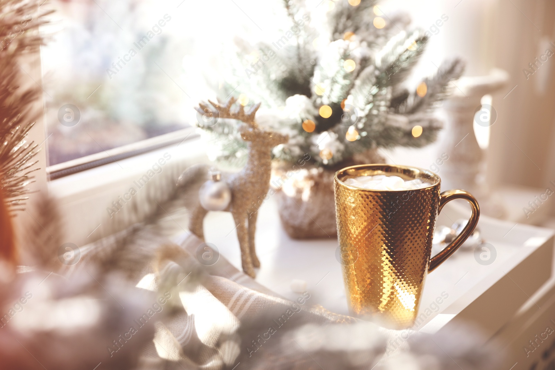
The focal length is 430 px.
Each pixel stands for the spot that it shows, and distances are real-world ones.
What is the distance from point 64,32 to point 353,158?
53cm

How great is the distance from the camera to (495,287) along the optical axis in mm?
586

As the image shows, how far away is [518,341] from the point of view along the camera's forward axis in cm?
62

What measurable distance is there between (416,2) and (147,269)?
1509 millimetres

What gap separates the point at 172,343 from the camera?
243mm

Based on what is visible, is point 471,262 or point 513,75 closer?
point 471,262

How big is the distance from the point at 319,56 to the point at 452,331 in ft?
1.86

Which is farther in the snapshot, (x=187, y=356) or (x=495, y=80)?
(x=495, y=80)

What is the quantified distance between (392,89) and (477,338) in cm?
58

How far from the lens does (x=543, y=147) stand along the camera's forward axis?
1.82 m

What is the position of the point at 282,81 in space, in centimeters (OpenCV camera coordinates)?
(1, -18, 75)

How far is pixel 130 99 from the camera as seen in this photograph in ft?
2.79

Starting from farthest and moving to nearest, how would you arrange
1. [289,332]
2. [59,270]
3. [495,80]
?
[495,80]
[289,332]
[59,270]

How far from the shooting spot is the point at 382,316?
477mm

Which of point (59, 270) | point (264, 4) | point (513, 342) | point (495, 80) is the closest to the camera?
point (59, 270)

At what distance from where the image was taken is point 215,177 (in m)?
0.62

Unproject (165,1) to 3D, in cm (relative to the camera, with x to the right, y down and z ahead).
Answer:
(-24, -39, 91)

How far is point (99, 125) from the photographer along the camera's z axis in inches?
30.4

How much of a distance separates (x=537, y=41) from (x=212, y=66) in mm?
1511

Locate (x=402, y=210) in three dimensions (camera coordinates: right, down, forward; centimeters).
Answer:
(13, 3, 43)

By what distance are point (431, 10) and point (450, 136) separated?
1.38 feet

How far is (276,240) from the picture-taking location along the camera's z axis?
0.80 m
